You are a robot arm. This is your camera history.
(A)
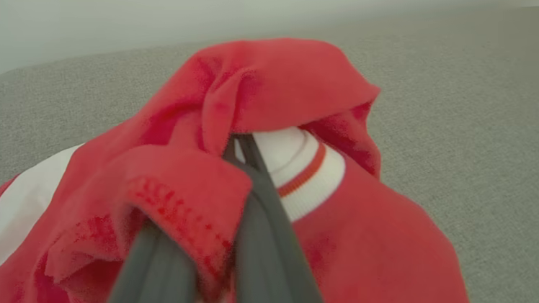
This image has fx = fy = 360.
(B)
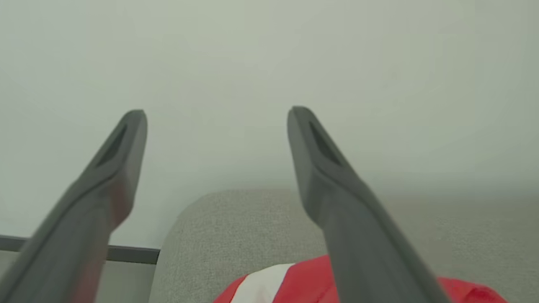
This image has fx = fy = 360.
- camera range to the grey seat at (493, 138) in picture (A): 0.336 m.
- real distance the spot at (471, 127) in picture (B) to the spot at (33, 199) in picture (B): 0.727 m.
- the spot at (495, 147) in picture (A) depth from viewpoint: 0.330 m.
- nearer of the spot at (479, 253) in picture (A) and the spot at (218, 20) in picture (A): The spot at (479, 253) in picture (A).
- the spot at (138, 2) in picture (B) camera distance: 0.404 m.
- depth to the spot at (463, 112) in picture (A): 0.346 m.
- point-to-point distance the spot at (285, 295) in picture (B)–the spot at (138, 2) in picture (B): 0.358 m.
